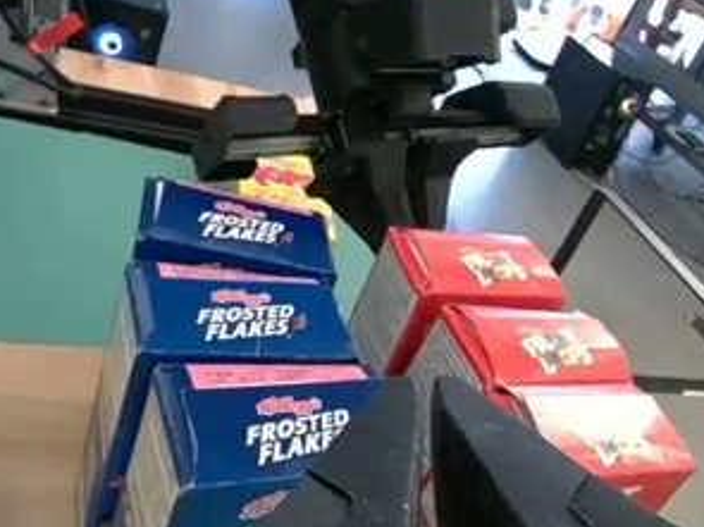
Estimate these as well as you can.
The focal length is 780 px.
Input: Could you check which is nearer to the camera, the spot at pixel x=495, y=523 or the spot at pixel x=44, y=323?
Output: the spot at pixel x=495, y=523
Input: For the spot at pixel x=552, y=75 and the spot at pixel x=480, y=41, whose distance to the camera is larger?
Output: the spot at pixel x=552, y=75
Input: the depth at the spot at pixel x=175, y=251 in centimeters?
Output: 26.4cm
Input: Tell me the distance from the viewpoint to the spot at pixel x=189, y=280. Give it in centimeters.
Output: 24.4cm
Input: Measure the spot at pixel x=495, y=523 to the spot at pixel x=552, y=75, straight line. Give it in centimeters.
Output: 366.5cm
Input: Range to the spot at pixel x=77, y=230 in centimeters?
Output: 50.5cm
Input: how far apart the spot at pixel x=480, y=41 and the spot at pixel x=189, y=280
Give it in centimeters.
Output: 16.9cm
